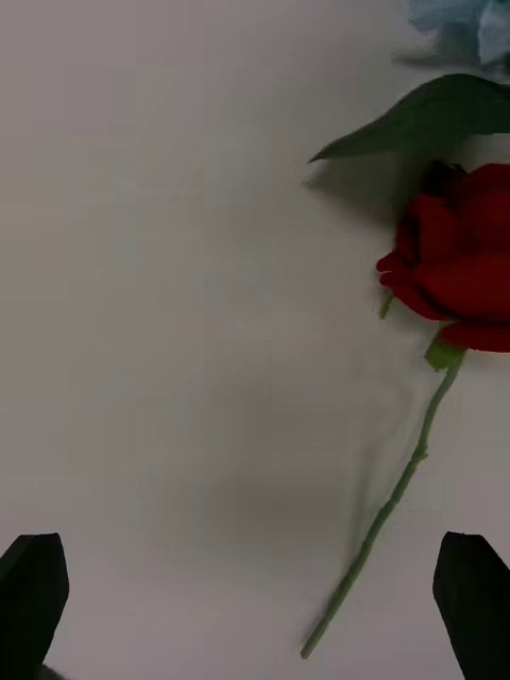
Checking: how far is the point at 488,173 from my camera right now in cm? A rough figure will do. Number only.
16
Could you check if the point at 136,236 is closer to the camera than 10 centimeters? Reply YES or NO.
NO.
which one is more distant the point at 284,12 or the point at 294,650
point at 294,650
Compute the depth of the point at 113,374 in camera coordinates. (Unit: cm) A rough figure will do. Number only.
21
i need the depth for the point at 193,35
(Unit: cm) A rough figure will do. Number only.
18
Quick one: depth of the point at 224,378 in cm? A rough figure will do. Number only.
22
